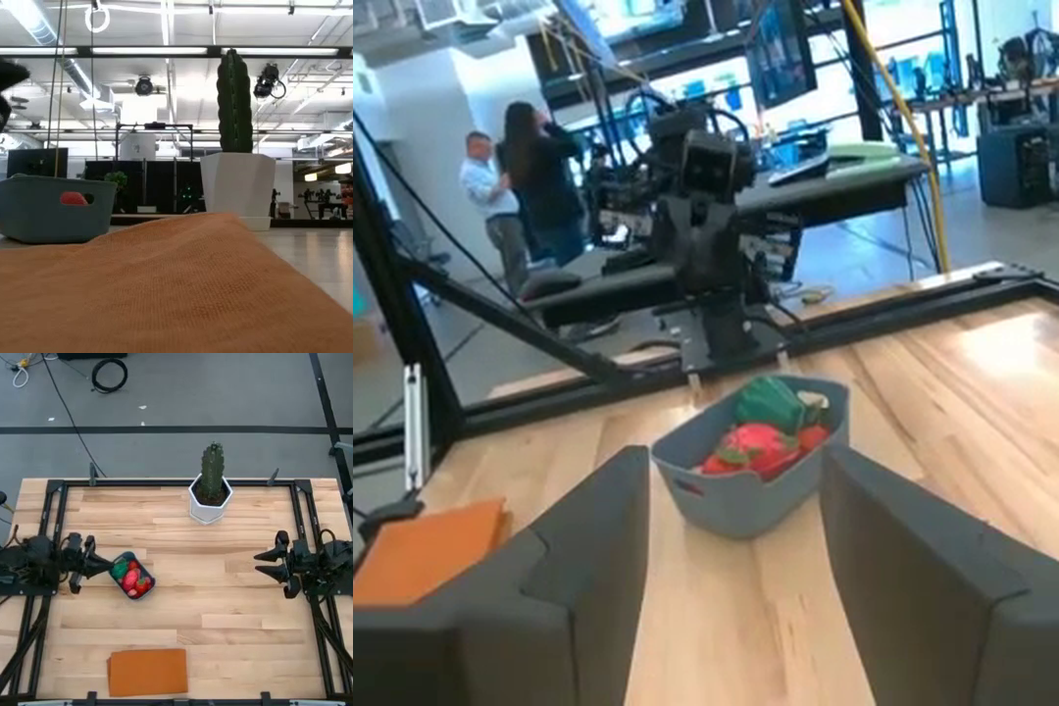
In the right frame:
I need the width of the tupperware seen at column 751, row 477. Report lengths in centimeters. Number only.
16.3

